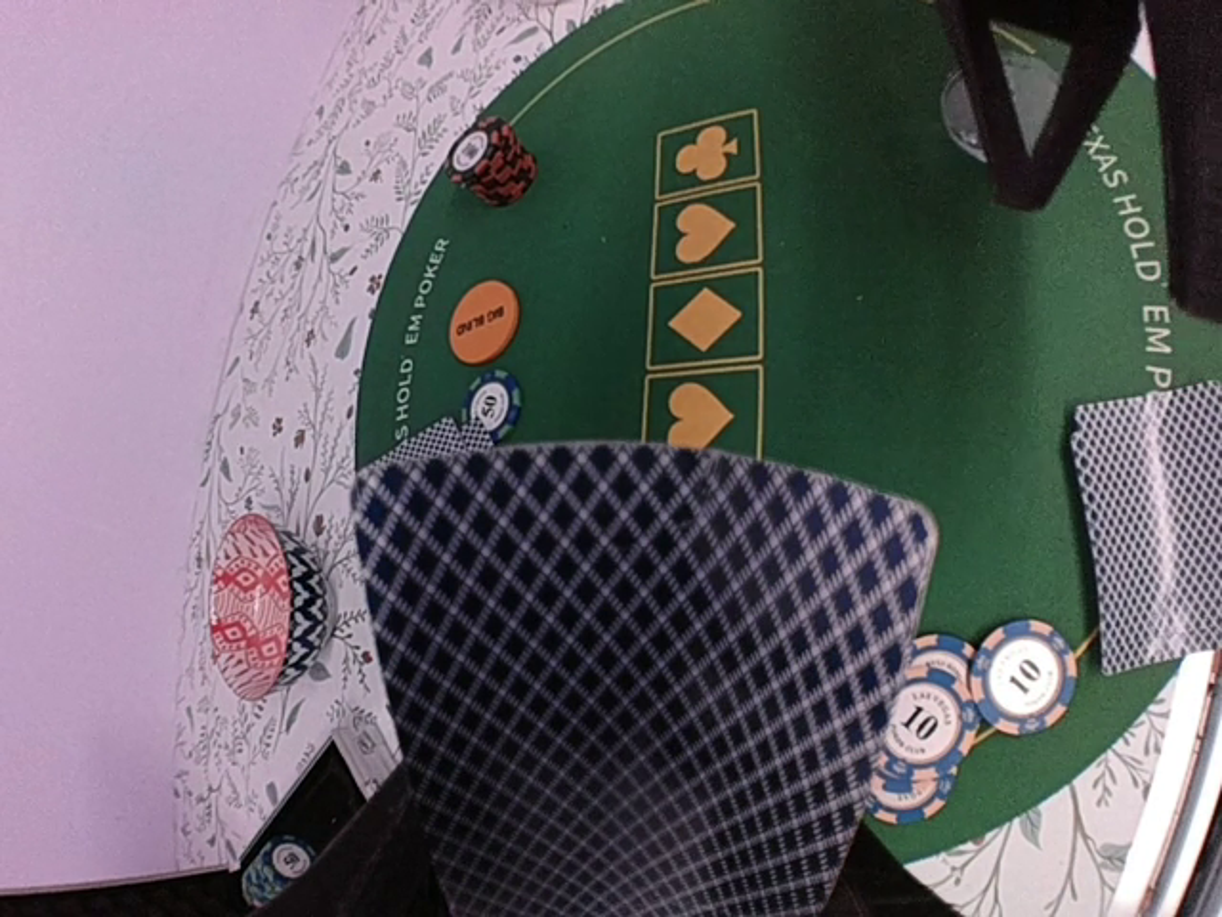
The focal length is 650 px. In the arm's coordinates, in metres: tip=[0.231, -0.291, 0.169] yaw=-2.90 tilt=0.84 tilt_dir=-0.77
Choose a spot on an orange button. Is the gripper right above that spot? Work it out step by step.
Orange button: pixel (484, 319)
Going straight down, the gripper lands at: (608, 779)
Gap right in the picture ≈ -0.174 m
Gap up in the picture ≈ 0.182 m
Picture right, in the arm's axes = (cos(yaw), sin(yaw)) = (cos(-2.90), sin(-2.90)) = (-0.971, -0.239)
Picture up, in the arm's axes = (-sin(yaw), cos(yaw)) = (0.239, -0.971)
Move = gap right × picture right + gap up × picture up = -0.174 × (-0.971, -0.239) + 0.182 × (0.239, -0.971) = (0.212, -0.135) m
New position = tip + move = (0.231, -0.291) + (0.212, -0.135) = (0.443, -0.426) m
Distance to move = √(0.212² + (-0.135)²) = 0.251 m
Lined up (within 0.02 m)? 0.251 ≥ 0.02, so no
